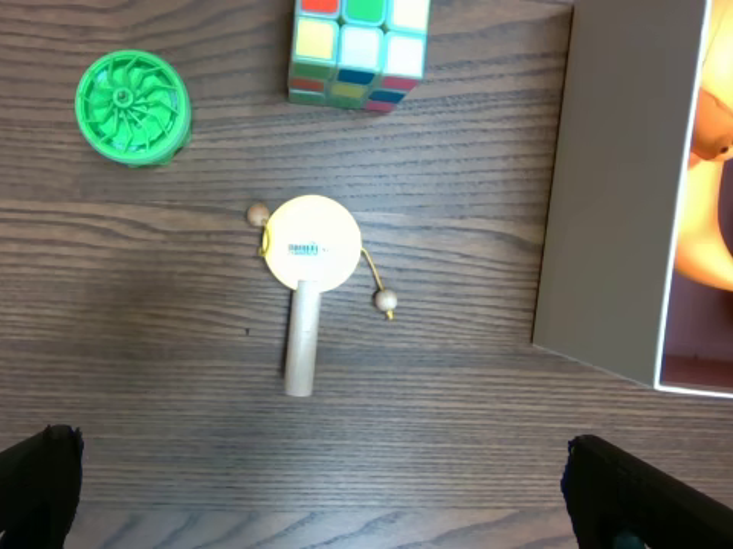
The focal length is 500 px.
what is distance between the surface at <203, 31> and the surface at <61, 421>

It's about 21.4 centimeters.

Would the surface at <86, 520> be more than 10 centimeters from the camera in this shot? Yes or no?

yes

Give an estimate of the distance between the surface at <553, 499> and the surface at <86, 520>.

I get 26.0 centimeters.

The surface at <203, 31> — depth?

Close to 24.6 centimeters.

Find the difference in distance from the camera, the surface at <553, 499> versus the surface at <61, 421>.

That's about 5.4 centimeters.

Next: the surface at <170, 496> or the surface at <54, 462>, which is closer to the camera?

That's the surface at <54, 462>.

